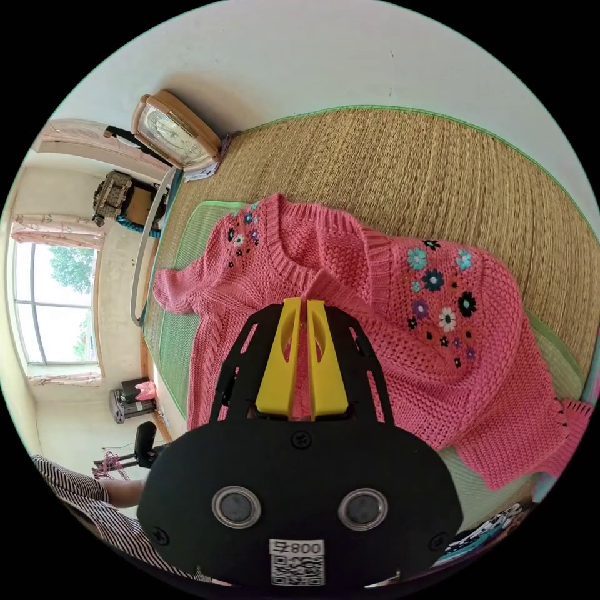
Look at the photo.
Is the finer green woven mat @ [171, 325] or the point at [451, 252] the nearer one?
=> the point at [451, 252]
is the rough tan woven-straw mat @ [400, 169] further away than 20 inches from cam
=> nope
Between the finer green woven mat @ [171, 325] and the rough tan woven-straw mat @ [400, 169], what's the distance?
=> 749 millimetres
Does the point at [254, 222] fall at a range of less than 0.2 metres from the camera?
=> nope
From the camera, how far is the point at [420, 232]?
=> 179 millimetres
